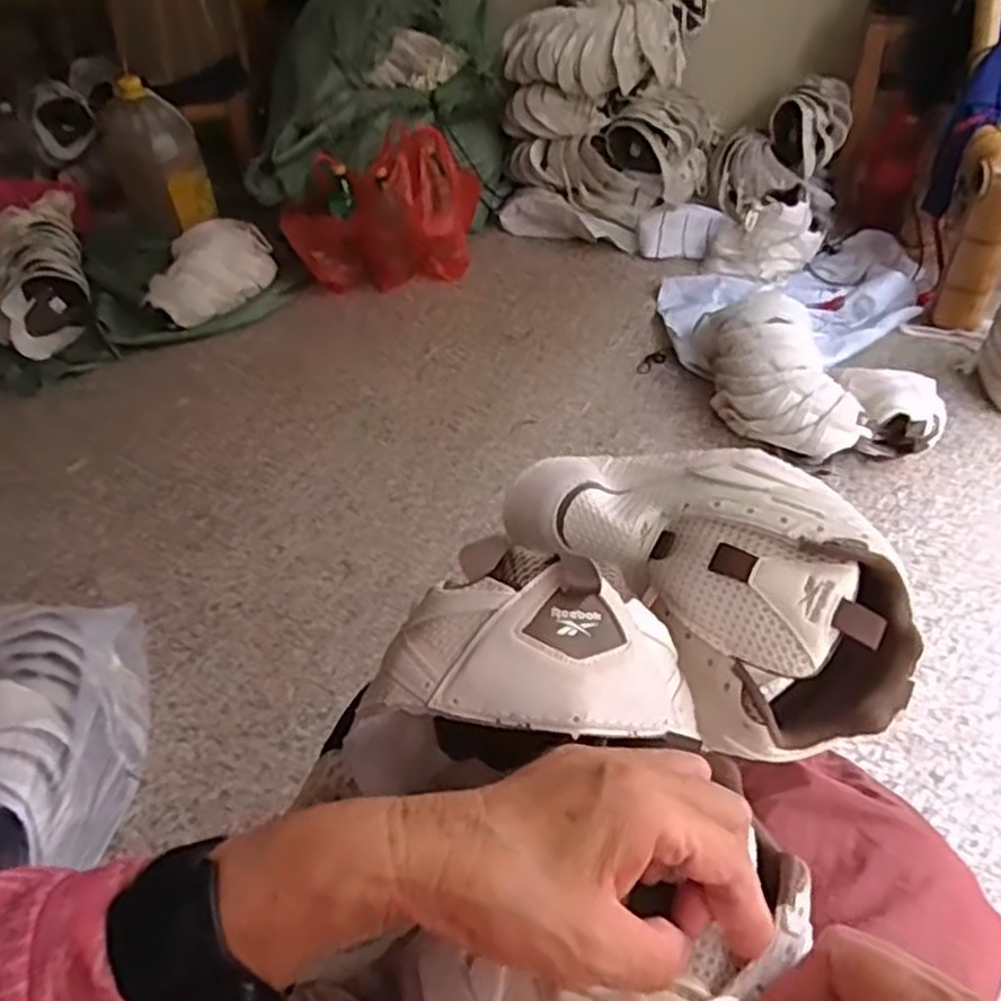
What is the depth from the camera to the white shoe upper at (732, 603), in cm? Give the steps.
Edge pixels: (605, 455), (872, 736)
Actual span across the view: about 20.2 cm
Span in the image = sqrt((872 - 605)^2 + (736 - 455)^2) = 388 px
Focal length: about 800 px
Distance = focal length * actual span / span in the image = 800 * 20.2 / 388 = 41.6 cm
